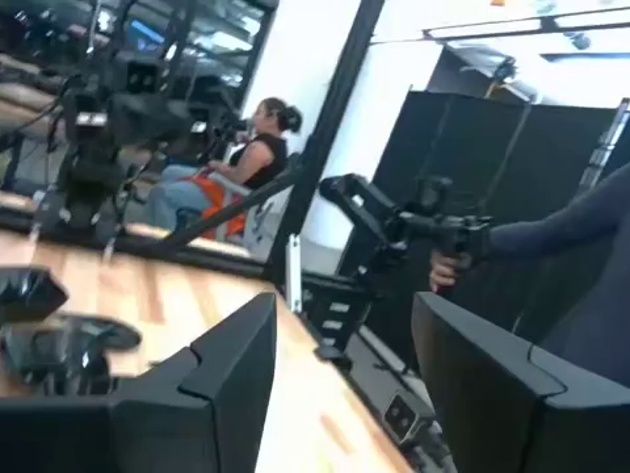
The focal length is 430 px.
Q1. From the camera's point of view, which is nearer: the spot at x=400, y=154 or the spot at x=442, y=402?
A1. The spot at x=442, y=402

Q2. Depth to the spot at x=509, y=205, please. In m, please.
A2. ~2.07 meters

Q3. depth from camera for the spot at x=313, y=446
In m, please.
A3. ~0.42 meters

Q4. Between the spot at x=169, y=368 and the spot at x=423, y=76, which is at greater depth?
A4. The spot at x=423, y=76

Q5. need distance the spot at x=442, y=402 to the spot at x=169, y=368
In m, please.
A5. ~0.06 meters

